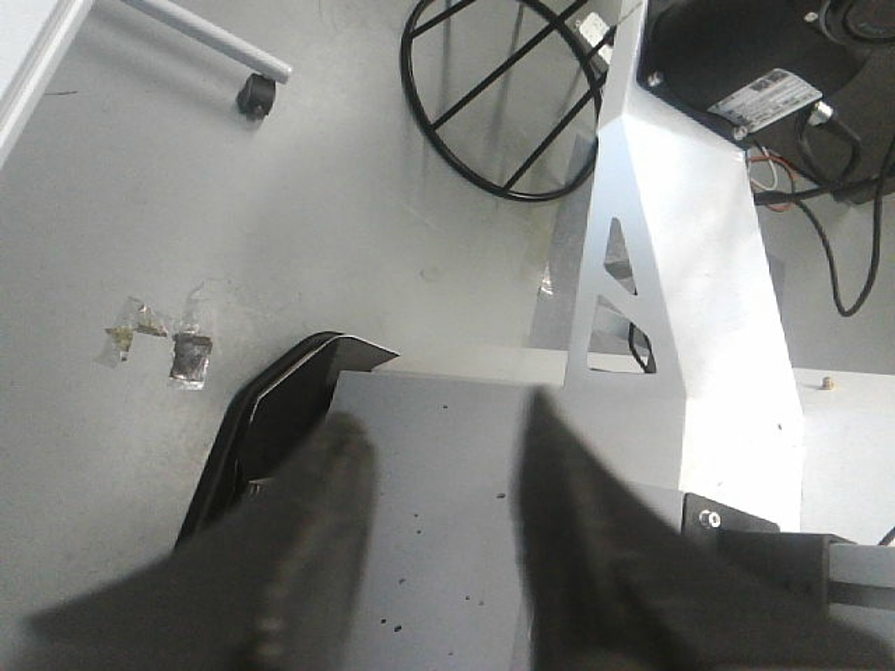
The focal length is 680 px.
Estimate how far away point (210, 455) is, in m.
0.932
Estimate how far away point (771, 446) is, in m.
0.531
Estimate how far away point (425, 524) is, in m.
0.641
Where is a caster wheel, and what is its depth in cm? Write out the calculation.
Pixel: (253, 95)
Edge pixels: (248, 118), (263, 77)
Size in the image = √((263 - 248)² + (118 - 77)²) = 44 px
Actual size ≈ 7.4 cm
Distance = focal length × actual size / size in the image = 680 × 7.4 / 44 = 114.4 cm
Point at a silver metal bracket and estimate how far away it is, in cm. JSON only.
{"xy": [685, 280], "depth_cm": 46.6}
